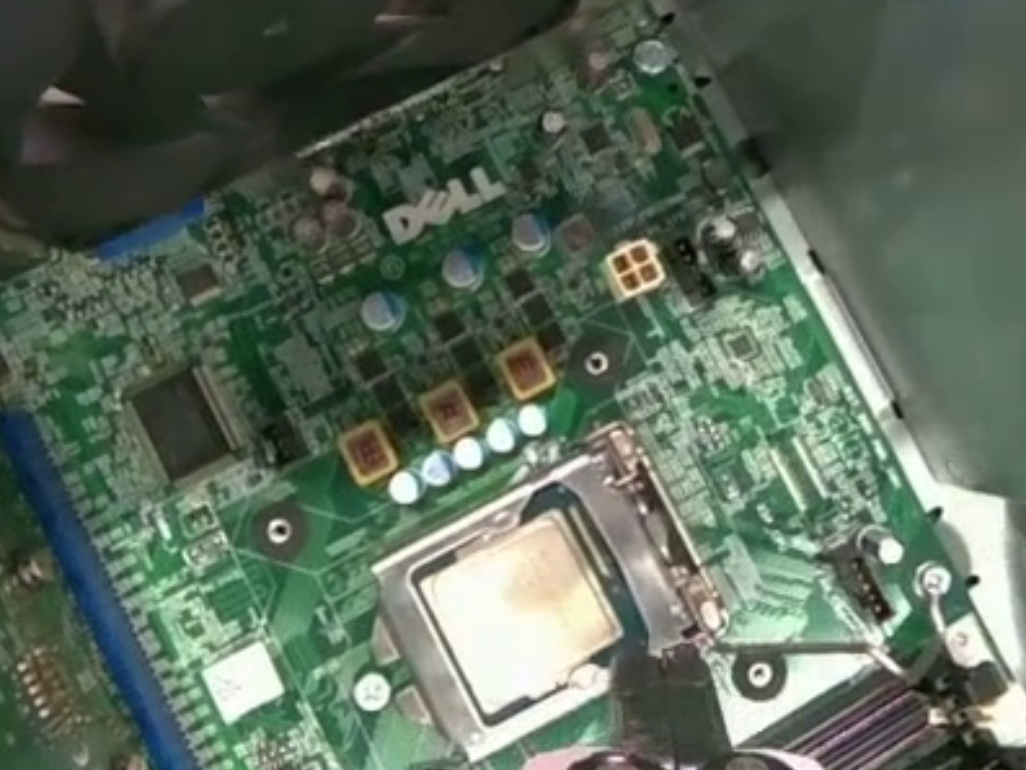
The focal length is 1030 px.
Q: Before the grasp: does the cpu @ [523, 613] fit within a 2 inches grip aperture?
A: yep
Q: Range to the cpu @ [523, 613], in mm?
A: about 211 millimetres
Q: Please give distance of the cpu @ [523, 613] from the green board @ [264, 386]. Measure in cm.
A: about 7.3 centimetres
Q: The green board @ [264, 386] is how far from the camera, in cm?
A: about 21.8 centimetres
